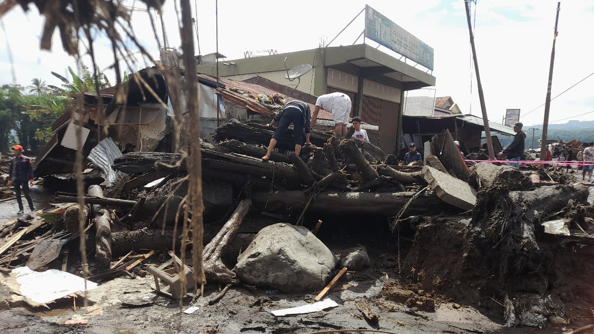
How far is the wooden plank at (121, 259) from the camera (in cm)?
550.8
